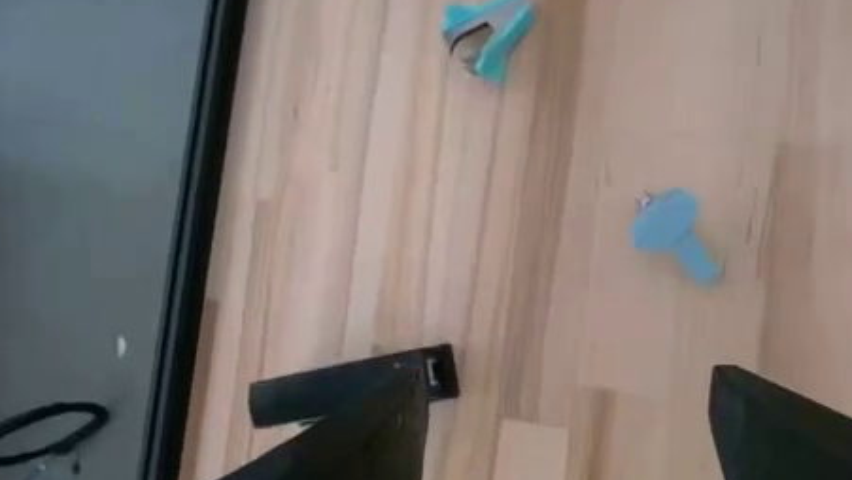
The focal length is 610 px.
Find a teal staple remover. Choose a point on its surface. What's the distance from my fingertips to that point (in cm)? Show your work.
Where the fingertips would meet: at (575, 398), depth: about 11.0 cm
Teal staple remover: at (486, 27), depth: about 37.3 cm
Forward = object depth - fingertip depth = 37.3 - 11.0 = 26.3 cm
Right of the fingertips: about -3.0 cm
Down from the fingertips: about -18.1 cm
Total distance = sqrt(forward^2 + right^2 + down^2) = sqrt(26.3^2 + (-3.0)^2 + (-18.1)^2) = 32.1 cm
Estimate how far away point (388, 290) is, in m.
0.395
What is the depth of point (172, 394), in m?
0.441
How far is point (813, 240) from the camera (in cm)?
30.4
